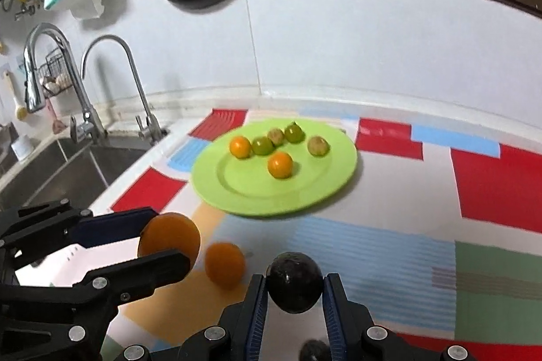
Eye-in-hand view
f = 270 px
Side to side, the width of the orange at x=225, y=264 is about 3.5 cm.
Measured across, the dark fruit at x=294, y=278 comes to 2.5 cm.
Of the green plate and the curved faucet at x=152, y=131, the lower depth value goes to the green plate.
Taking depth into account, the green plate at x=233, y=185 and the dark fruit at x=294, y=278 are 24.6 cm apart.
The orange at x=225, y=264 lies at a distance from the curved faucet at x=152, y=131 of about 41.4 cm.
